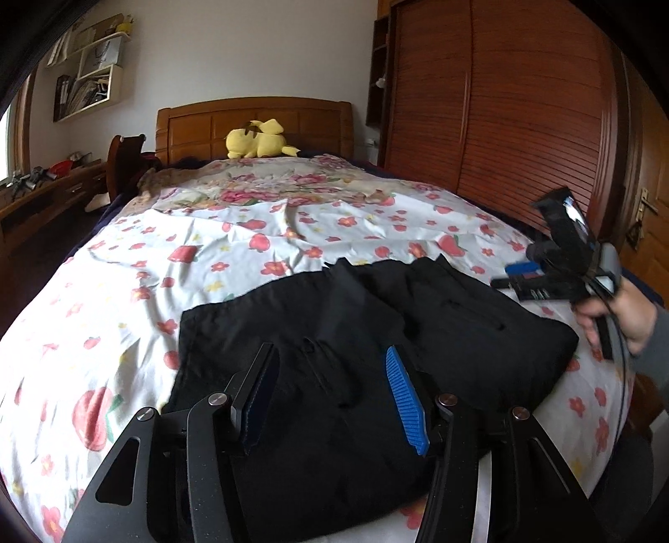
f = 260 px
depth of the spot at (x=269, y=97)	5 ft
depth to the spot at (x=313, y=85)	5 ft
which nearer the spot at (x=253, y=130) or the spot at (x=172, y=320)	the spot at (x=172, y=320)
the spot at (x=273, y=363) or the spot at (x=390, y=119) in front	the spot at (x=273, y=363)
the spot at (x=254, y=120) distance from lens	5 ft
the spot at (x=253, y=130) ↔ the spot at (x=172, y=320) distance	5 ft
